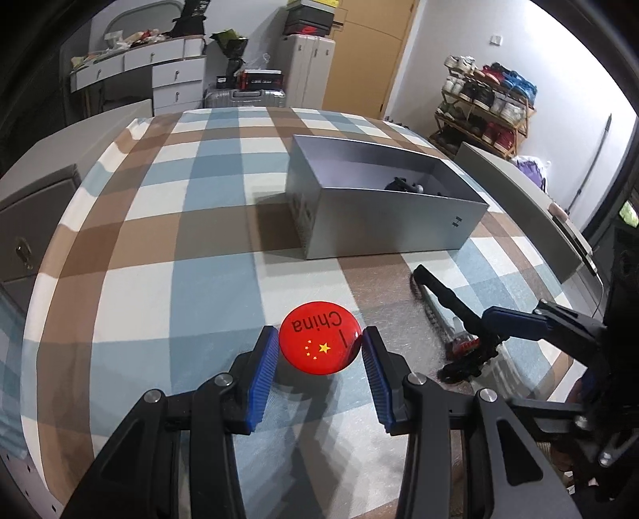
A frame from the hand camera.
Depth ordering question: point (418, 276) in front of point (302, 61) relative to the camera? Yes
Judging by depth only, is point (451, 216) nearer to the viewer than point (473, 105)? Yes
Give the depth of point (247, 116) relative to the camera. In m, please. 0.409 meters
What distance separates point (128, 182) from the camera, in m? 0.215 meters
